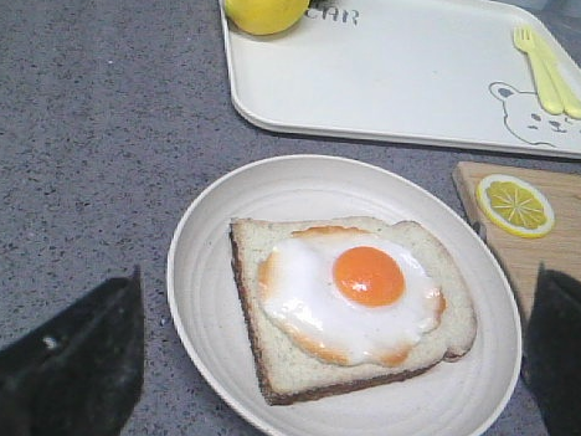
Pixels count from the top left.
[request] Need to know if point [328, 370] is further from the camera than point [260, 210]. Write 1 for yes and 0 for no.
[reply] 0
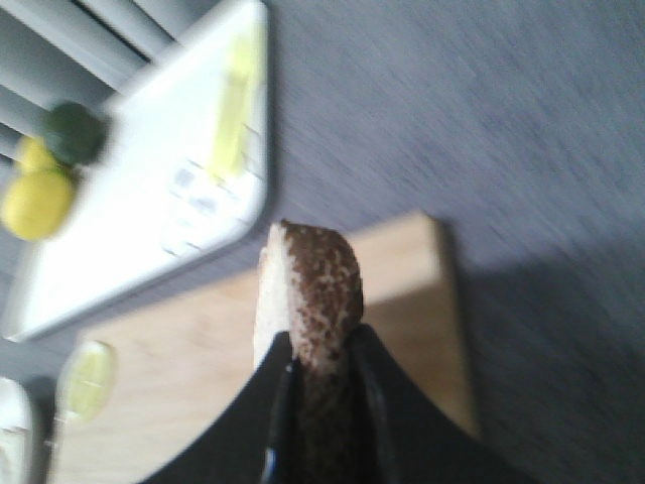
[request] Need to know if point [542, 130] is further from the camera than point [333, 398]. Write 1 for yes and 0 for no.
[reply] 1
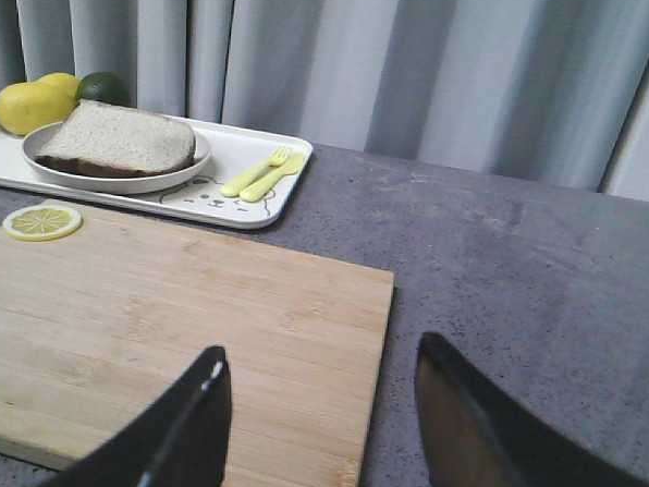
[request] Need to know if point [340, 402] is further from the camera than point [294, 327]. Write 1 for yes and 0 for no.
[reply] 0
